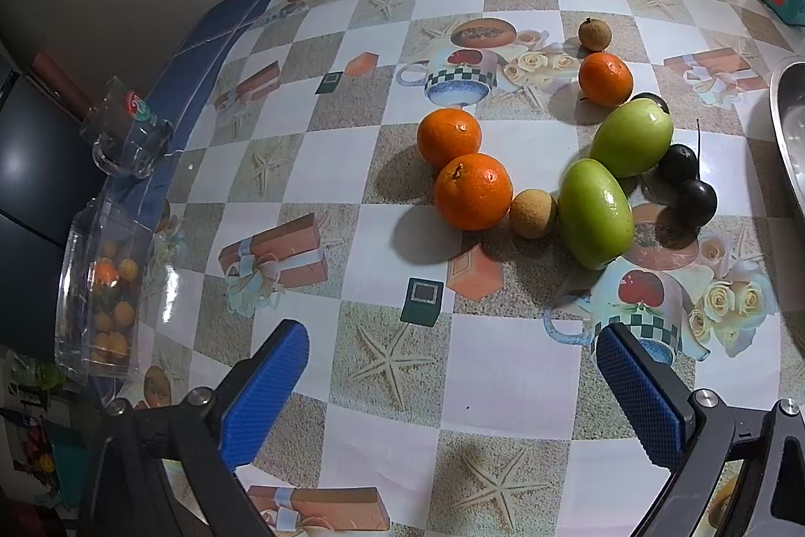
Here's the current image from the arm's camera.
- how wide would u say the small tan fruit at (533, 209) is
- 2.4 cm.
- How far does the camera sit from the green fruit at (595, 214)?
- 14.8 cm.
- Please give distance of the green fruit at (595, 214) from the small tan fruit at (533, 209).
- 3.2 cm.
